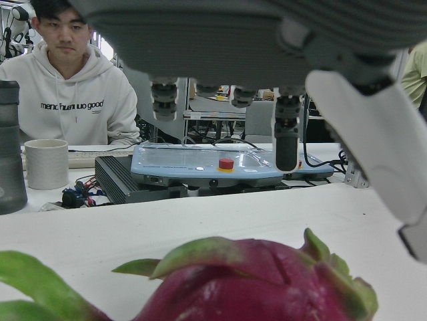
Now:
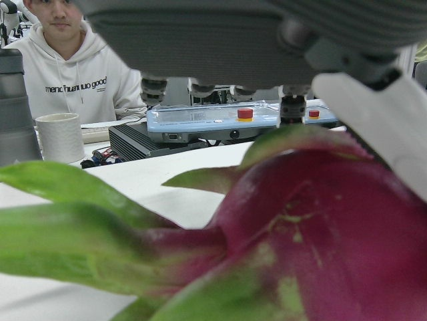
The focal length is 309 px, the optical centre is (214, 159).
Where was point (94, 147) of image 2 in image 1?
[79, 173]
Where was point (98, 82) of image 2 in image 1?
[94, 104]
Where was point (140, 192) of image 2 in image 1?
[108, 246]
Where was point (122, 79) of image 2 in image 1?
[119, 104]
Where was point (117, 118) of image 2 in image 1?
[109, 141]
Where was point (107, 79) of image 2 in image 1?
[104, 102]
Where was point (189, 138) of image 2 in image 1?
[170, 182]
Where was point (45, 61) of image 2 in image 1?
[44, 78]
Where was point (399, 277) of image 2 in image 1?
out of view
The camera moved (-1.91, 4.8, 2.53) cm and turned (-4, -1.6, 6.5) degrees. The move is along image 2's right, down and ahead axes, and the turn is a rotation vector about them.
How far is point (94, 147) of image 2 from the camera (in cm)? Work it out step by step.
In image 1: (79, 173)
Lens distortion: small
Corrected for the turn = (79, 173) rotated by (4, 1.6, -6.5) degrees = (91, 166)
Shift in y = 166 - 147 = 19 px
Pixels from centre = 166 - 159 = 7 px
Depth = (focal length × move down - pixels from centre × move ahead) / shift = (309 × 4.8 - 7 × 2.53) / 19 = (1483.2 - 17.71) / 19 = 1465.49 / 19 = 77.1 cm
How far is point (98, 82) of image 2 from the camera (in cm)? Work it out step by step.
In image 1: (94, 104)
Lens distortion: small
Corrected for the turn = (94, 104) rotated by (4, 1.6, -6.5) degrees = (96, 96)
Shift in y = 96 - 82 = 14 px
Pixels from centre = 96 - 159 = -63 px
Depth = (focal length × move down - pixels from centre × move ahead) / shift = (309 × 4.8 - (-63) × 2.53) / 14 = (1483.2 - (-159.39)) / 14 = 1642.59 / 14 = 117.3 cm
